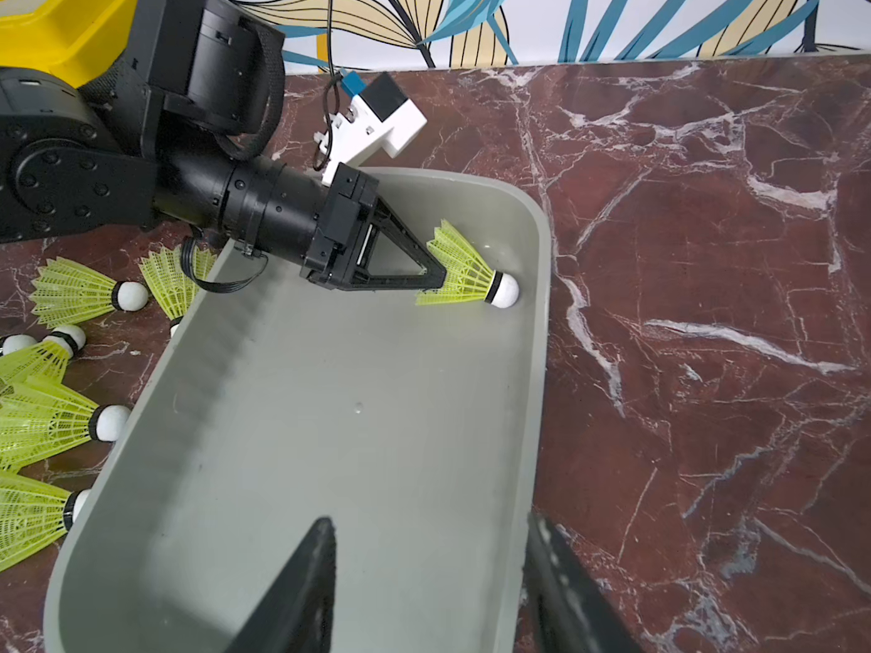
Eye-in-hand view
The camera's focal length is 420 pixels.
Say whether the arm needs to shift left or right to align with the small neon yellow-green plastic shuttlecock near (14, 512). My answer: left.
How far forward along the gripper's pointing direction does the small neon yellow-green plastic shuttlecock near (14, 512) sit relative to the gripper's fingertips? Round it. It's 5 in.
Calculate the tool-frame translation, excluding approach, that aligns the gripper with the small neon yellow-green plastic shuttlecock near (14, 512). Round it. The gripper should go 11 in to the left and 7 in down.
